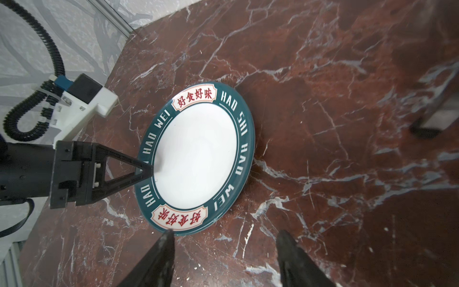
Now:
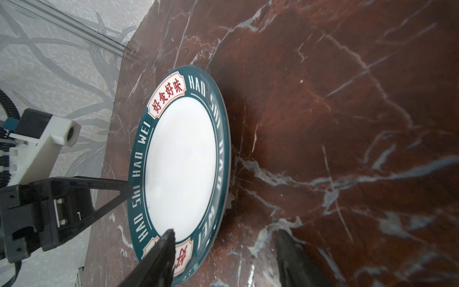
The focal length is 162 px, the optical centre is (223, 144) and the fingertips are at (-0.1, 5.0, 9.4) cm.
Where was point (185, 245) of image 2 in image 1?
[198, 210]
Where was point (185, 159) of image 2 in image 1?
[206, 150]
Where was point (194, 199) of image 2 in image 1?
[210, 179]
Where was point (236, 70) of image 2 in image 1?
[258, 99]
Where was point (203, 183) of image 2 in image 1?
[220, 169]
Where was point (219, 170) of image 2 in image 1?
[239, 162]
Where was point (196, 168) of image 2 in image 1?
[215, 158]
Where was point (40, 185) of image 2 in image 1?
[82, 146]
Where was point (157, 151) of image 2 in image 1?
[172, 137]
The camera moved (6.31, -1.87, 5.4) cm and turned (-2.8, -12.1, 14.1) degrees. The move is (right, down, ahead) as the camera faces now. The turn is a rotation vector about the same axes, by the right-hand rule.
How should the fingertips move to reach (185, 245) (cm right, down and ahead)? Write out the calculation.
In image 1: (198, 210)
Lens distortion: small
Corrected for the turn = (198, 210) rotated by (2.8, 12.1, -14.1) degrees = (248, 201)
Parallax in x = 248 - 185 = 63 px
Pixels from centre = 248 - 223 = 25 px
Depth = (focal length * move right - pixels from centre * move ahead) / parallax = (162 * 6.31 - 25 * 5.4) / 63 = (1022.22 - 135) / 63 = 887.22 / 63 = 14.1 cm
Right of the camera ≈ -3.3 cm
Down from the camera ≈ 8.3 cm
Offset = (right, down, depth) - fingertips = (-3.3, 8.3, 14.1) - (-0.1, 5.0, 9.4) = (-3.2, 3.3, 4.7) cm
Would closing now pinch that exact spot? no
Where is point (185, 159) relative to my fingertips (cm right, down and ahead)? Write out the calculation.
In image 1: (206, 150)
Lens distortion: small
Corrected for the turn = (206, 150) rotated by (2.8, 12.1, -14.1) degrees = (241, 142)
Parallax in x = 241 - 185 = 56 px
Pixels from centre = 241 - 223 = 18 px
Depth = (focal length * move right - pixels from centre * move ahead) / parallax = (162 * 6.31 - 18 * 5.4) / 56 = (1022.22 - 97.2) / 56 = 925.02 / 56 = 16.5 cm
Right of the camera = (x - centre x) * depth / focal length = (185 - 223) * 16.5 / 162 = -3.9 cm
Down from the camera = (y - centre y) * depth / focal length = (159 - 144) * 16.5 / 162 = 1.5 cm
Offset = (right, down, depth) - fingertips = (-3.9, 1.5, 16.5) - (-0.1, 5.0, 9.4) = (-3.8, -3.5, 7.1) cm
Would closing now pinch that exact spot? no
